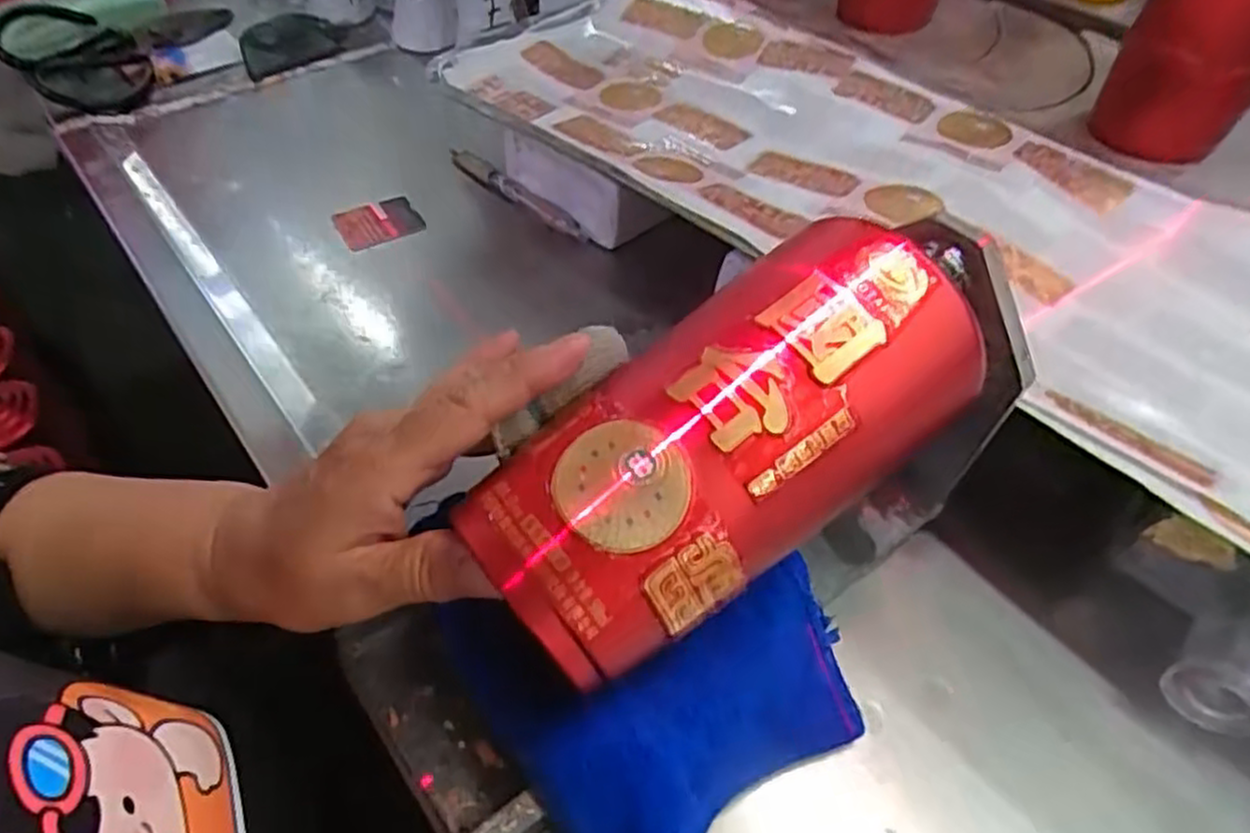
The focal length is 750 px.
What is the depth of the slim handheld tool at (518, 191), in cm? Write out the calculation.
Edge pixels: (450, 150), (589, 240)
Real span parallel to the image plane ≈ 11.1 cm
Span in pixels = √((589 - 450)² + (240 - 150)²) = 166 px
Distance from the camera = focal length × real span / span in pixels = 750 × 11.1 / 166 = 50.2 cm
